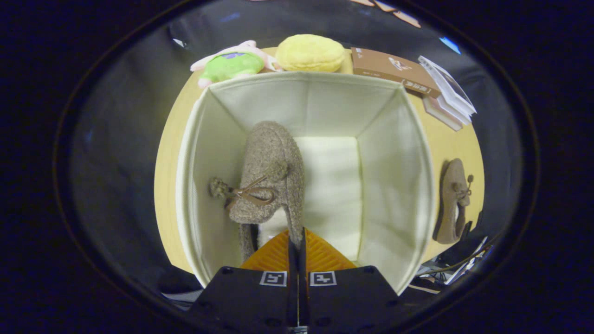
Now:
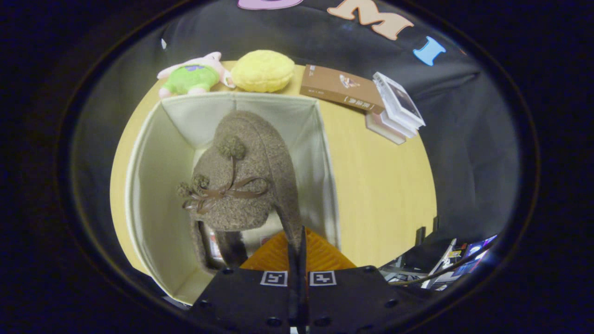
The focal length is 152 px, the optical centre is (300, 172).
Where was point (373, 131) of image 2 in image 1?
[433, 116]
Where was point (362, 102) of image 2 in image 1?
[419, 86]
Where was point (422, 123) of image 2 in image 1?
[474, 110]
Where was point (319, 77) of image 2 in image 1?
[369, 59]
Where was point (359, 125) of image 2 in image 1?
[420, 109]
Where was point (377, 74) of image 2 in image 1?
[421, 58]
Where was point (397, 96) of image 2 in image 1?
[447, 80]
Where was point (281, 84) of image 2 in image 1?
[335, 67]
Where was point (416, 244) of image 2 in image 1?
[461, 239]
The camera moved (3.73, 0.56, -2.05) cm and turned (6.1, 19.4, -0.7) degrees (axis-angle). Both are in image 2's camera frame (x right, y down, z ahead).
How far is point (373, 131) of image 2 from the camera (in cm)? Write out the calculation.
In image 1: (433, 116)
Lens distortion: too large to triangulate
Estimated depth ≈ 44.1 cm
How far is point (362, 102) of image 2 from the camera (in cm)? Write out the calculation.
In image 1: (419, 86)
Lens distortion: too large to triangulate
Estimated depth ≈ 38.4 cm
